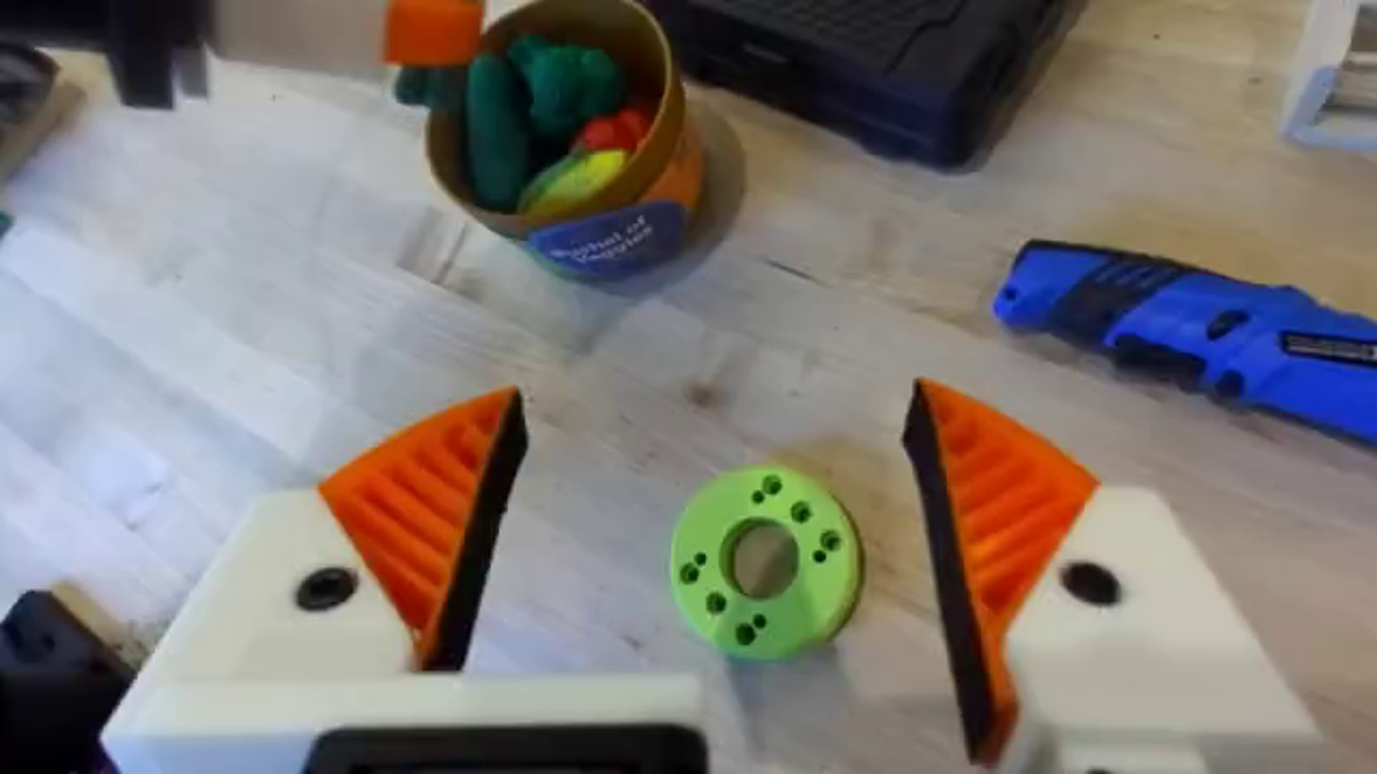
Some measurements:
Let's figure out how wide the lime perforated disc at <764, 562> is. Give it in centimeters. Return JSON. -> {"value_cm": 8.9}
